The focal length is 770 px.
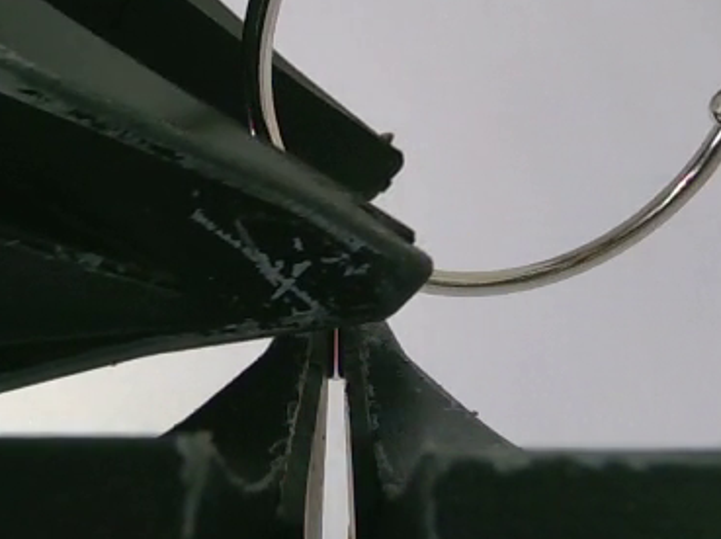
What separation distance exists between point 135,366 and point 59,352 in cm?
73.5

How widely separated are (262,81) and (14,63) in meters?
0.05

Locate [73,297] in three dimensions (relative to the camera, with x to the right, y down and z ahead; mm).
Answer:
(-39, 4, 104)

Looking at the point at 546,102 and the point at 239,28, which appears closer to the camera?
the point at 239,28

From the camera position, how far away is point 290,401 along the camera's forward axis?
0.299ft

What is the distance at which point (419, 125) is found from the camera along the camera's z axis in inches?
27.95

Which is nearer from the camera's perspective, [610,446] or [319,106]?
[319,106]

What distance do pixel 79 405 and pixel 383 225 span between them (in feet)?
2.63

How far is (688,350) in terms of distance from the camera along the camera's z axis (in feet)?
2.22

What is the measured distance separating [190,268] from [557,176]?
619mm

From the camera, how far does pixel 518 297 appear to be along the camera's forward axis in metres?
0.71

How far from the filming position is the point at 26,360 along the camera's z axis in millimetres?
108

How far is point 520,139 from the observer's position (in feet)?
2.26

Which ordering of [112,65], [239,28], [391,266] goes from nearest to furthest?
[112,65] → [391,266] → [239,28]

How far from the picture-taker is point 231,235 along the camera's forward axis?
4.02 inches

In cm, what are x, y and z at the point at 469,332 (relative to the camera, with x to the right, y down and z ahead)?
(10.1, 5.8, 72.0)

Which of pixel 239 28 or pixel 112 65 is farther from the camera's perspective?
pixel 239 28

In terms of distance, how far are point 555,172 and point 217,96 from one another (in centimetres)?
58.8

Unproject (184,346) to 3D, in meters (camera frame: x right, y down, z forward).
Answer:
(-0.026, 0.011, 0.114)

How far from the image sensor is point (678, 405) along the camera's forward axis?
0.68 m

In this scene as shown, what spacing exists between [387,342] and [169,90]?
1.87 inches

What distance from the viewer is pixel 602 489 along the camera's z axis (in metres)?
0.03

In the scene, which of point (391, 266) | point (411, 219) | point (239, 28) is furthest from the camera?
point (411, 219)
